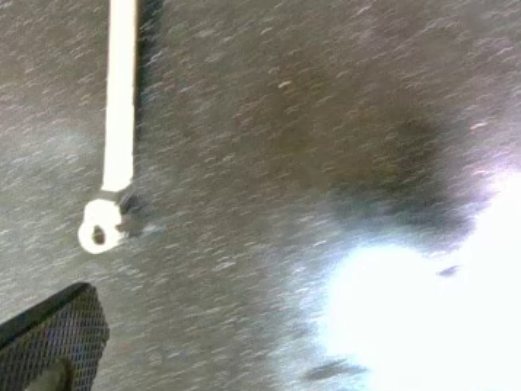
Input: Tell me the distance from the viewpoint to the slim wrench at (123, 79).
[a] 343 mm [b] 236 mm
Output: [b] 236 mm
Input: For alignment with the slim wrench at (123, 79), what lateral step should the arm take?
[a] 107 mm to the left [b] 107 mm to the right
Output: [a] 107 mm to the left
